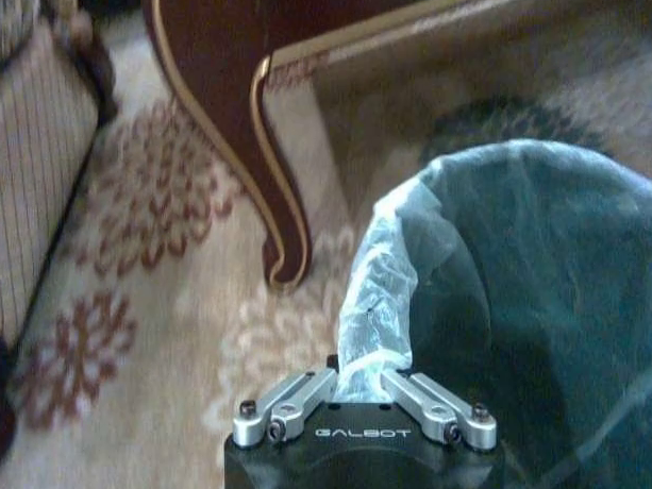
depth reading for the surface at (x=366, y=171) ... 801mm
Euclidean the table leg at (x=268, y=170)–the surface at (x=282, y=237) ... 107mm
measured depth of the table leg at (x=268, y=170) ... 555mm
depth margin the surface at (x=154, y=269) over the surface at (x=282, y=237) ... 142mm
